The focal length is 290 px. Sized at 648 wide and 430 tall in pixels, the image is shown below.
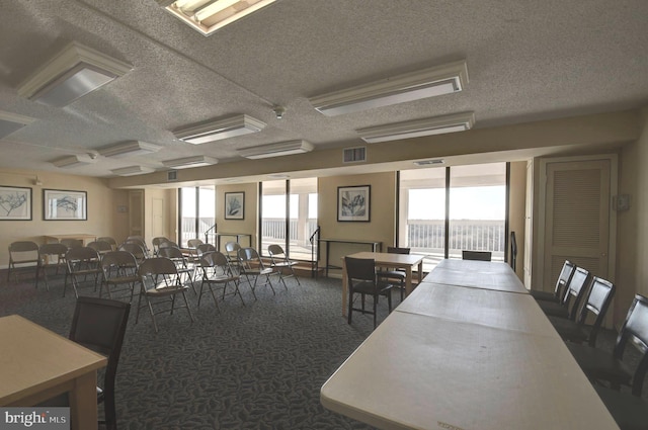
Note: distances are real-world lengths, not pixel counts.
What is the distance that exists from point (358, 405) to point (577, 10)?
2.26 metres

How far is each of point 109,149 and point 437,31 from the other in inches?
217

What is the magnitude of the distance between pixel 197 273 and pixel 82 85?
483 cm

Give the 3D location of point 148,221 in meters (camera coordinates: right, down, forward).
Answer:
(-5.43, 0.19, 8.92)

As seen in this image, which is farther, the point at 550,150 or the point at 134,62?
the point at 550,150

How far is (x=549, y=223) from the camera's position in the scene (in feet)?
12.5

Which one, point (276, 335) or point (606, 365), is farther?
point (276, 335)

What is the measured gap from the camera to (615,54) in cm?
202

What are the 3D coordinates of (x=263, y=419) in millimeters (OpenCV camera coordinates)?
(-405, 1375, 1940)

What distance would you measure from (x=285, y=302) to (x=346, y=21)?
389 cm

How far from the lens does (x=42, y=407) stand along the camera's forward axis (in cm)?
122

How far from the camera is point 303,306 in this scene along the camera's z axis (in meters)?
4.38

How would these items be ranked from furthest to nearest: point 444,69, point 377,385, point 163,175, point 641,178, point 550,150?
point 163,175
point 550,150
point 641,178
point 444,69
point 377,385

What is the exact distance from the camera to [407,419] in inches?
33.2

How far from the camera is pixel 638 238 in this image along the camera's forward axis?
2996 mm

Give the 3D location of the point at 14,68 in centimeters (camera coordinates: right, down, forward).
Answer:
(-244, -116, 228)

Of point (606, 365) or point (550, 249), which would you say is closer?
point (606, 365)

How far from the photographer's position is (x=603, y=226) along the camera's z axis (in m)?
3.51

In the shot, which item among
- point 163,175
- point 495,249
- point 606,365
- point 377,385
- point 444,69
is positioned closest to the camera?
point 377,385

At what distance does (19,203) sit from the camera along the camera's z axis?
283 inches

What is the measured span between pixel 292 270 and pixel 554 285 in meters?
4.52

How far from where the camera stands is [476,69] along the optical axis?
2283mm

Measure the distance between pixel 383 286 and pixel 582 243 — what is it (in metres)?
2.56
